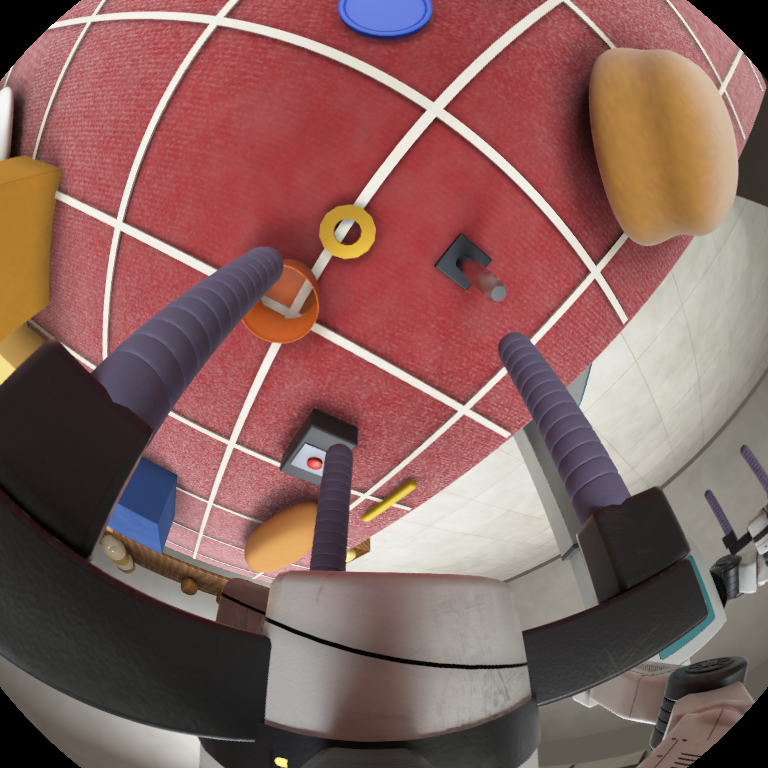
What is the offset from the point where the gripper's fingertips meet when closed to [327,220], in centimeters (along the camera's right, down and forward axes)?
(-4.6, -13.5, 9.3)

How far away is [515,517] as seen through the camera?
232.8 centimetres

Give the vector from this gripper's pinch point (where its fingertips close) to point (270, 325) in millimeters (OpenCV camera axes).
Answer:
(-111, -48, 140)

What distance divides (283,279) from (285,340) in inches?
2.53

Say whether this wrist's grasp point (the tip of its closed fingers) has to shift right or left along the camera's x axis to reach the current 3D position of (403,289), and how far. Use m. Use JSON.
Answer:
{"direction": "right", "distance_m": 0.024}

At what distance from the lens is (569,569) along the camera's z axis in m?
3.40

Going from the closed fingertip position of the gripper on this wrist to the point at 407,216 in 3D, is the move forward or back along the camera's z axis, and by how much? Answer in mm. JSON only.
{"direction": "forward", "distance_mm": 104}

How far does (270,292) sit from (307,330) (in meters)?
0.07

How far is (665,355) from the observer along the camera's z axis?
4.247 ft

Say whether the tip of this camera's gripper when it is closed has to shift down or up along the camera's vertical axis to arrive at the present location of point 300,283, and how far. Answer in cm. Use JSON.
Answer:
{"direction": "up", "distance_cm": 9.0}

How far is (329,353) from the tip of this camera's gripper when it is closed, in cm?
20.2

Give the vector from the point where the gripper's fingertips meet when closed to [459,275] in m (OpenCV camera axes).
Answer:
(0.080, -0.098, 0.135)

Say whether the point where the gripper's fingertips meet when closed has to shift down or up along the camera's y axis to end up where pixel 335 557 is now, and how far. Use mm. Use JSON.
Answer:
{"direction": "down", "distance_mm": 89}

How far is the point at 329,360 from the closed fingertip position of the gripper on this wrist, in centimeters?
20.7

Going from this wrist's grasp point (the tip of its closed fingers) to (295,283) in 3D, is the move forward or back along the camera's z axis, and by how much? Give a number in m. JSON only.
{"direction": "forward", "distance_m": 0.137}

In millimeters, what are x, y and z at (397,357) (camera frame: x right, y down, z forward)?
(16, -31, 339)

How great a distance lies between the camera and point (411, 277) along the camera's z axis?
28.2 centimetres

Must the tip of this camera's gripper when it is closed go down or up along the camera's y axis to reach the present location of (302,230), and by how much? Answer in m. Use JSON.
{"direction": "up", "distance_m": 0.135}

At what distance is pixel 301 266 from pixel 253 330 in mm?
76

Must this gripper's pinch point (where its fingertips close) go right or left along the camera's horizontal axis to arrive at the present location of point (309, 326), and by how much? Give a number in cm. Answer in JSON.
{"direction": "left", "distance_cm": 6.5}
